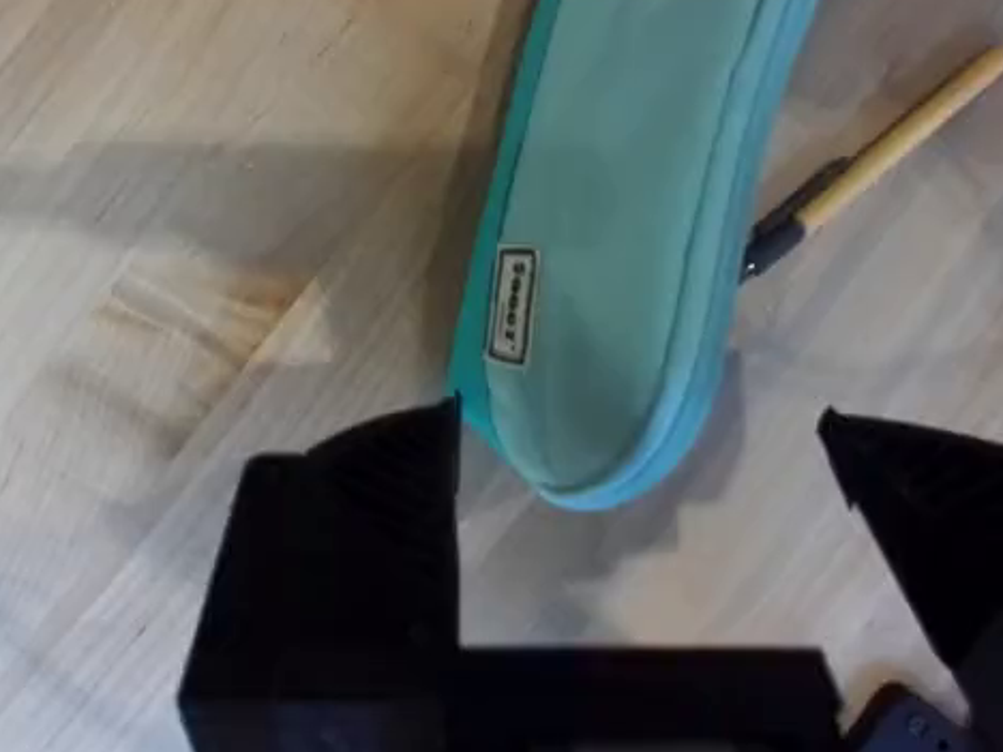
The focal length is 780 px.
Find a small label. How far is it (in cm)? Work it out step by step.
Pixel: (515, 331)
Edges: (506, 362), (518, 247)
Apparent span = √((518 − 506)² + (362 − 247)²) = 116 px
Real span ≈ 3.3 cm
Depth = focal length × real span / apparent span = 780 × 3.3 / 116 = 22.2 cm
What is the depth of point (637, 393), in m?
0.190
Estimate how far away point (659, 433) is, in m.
0.187
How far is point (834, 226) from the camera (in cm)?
30.0
